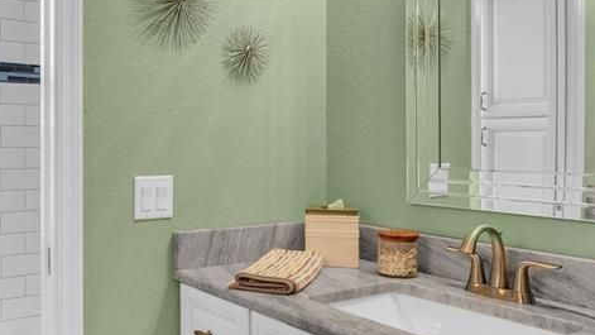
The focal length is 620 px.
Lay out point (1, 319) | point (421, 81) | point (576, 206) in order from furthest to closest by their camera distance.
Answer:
point (1, 319)
point (421, 81)
point (576, 206)

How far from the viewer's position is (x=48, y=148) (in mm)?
1514

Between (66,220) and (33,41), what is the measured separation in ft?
5.69

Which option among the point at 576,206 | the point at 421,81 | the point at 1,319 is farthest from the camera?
the point at 1,319

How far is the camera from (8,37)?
2788mm

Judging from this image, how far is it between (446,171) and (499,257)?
11.2 inches

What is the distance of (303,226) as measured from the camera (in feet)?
6.51

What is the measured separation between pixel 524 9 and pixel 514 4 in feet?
0.10

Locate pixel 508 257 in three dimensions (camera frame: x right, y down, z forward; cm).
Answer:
(48, 21, 158)

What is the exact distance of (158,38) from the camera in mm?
1656

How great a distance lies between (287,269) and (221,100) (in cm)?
54

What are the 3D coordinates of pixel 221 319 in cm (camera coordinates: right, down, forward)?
(-19, 38, 154)

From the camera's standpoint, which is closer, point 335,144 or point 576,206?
point 576,206

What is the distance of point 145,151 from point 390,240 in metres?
0.69

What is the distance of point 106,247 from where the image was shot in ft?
5.20

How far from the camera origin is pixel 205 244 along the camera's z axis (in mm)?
1749

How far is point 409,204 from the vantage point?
1813mm

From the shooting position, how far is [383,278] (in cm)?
166

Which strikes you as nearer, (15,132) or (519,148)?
(519,148)

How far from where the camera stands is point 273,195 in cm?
192

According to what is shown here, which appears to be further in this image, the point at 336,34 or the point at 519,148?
the point at 336,34

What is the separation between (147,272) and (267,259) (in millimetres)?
333

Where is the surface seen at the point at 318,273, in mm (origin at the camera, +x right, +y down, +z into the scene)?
(47, 280, 1683)
